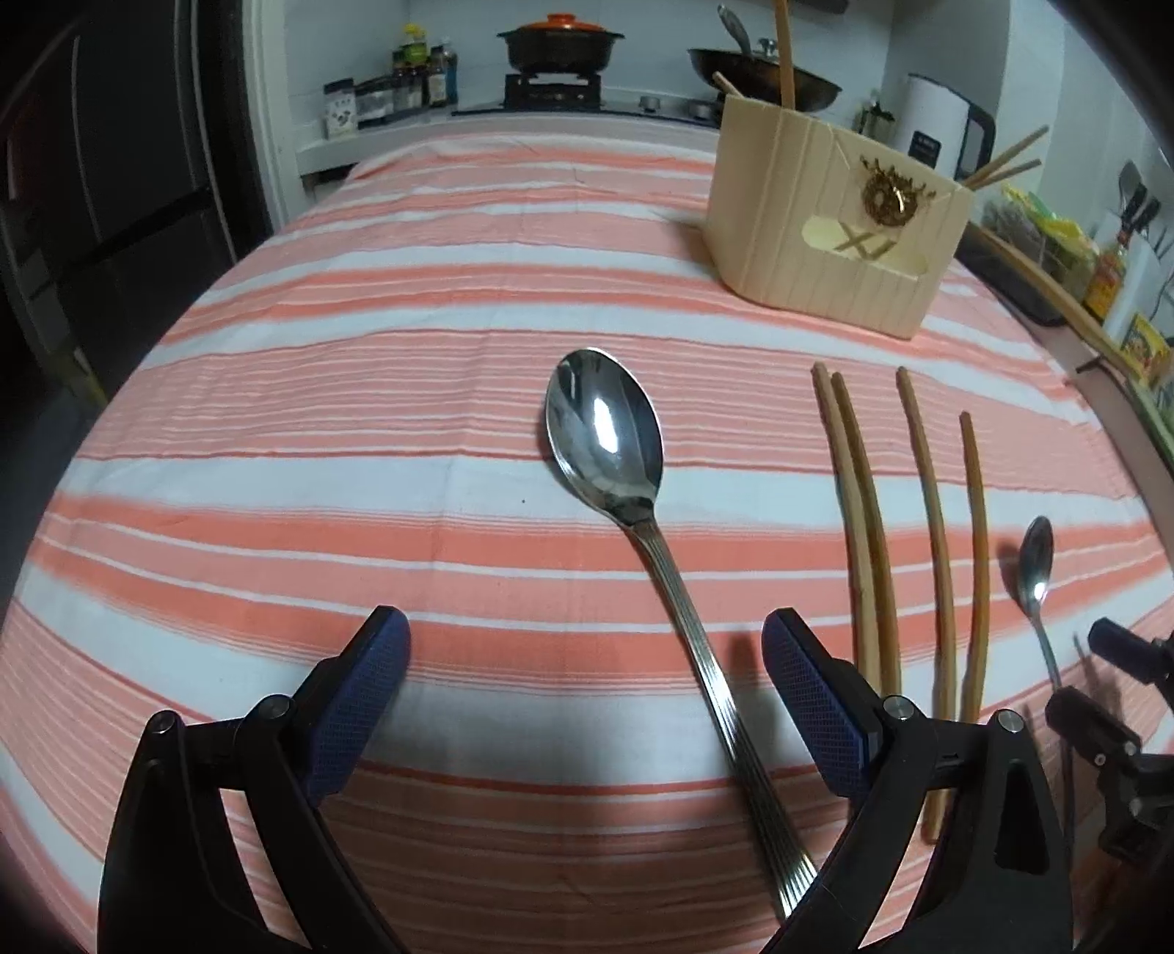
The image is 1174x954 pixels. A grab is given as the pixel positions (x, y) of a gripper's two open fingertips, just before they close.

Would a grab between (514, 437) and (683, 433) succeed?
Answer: Yes

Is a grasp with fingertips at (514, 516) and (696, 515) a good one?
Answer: No

